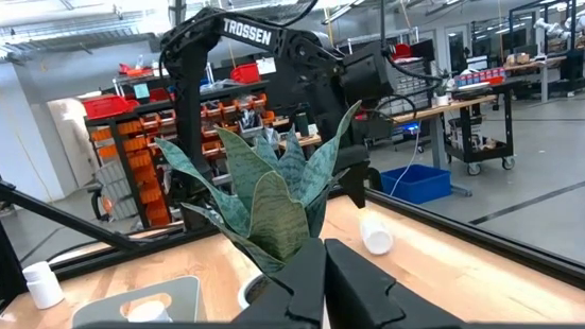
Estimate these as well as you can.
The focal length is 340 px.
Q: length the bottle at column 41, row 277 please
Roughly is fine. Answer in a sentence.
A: It measures roughly 0.07 metres.
